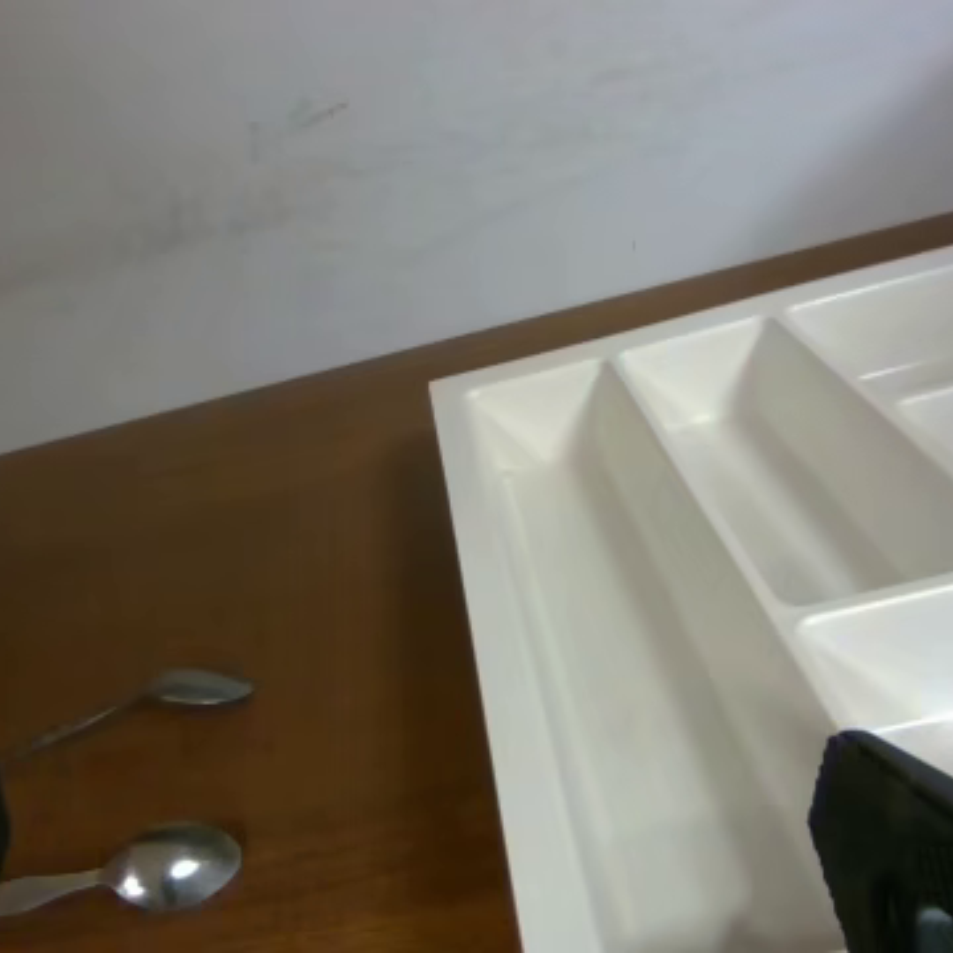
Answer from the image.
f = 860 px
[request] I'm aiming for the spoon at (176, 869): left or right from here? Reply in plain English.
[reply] Hmm, left.
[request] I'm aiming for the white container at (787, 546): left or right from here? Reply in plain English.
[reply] Hmm, right.
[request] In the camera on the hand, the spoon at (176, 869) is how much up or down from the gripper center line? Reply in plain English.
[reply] Move 16.7 centimetres down.
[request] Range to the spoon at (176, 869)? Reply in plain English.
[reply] Approximately 28.1 centimetres.
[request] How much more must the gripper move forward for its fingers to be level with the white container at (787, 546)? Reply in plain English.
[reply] Roughly 23.9 centimetres.
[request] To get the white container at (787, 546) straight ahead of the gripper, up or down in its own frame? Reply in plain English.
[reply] You'd move down.
